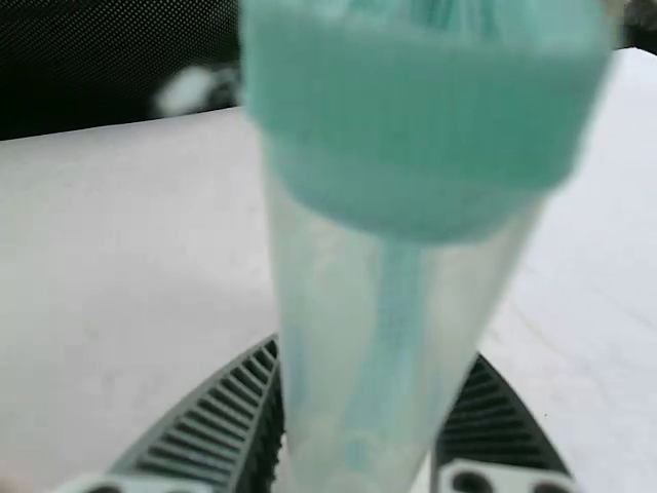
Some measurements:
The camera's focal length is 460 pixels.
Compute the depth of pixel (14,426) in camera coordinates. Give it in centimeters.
Approximately 22.9 centimeters.
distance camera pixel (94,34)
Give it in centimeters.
Approximately 39.3 centimeters.
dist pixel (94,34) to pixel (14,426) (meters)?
Approximately 0.318 meters.
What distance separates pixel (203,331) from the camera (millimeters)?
Approximately 268 millimeters.
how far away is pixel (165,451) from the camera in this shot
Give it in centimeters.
Approximately 8.6 centimeters.
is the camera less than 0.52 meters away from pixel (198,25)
Yes.
